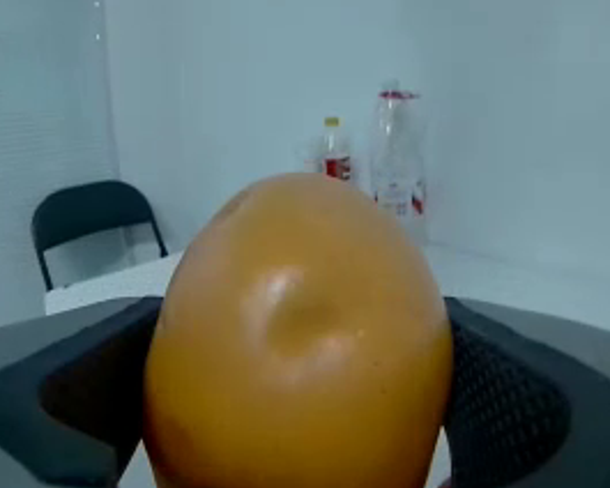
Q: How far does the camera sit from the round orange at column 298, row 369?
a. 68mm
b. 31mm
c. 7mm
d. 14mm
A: a
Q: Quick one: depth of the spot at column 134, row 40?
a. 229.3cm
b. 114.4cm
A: b
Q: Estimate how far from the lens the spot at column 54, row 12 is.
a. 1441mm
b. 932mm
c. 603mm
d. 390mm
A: b
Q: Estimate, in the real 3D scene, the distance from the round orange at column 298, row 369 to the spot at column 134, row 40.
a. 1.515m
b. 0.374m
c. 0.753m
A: a
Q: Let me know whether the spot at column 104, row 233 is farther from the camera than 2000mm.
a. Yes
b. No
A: b
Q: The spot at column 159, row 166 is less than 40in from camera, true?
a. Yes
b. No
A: b
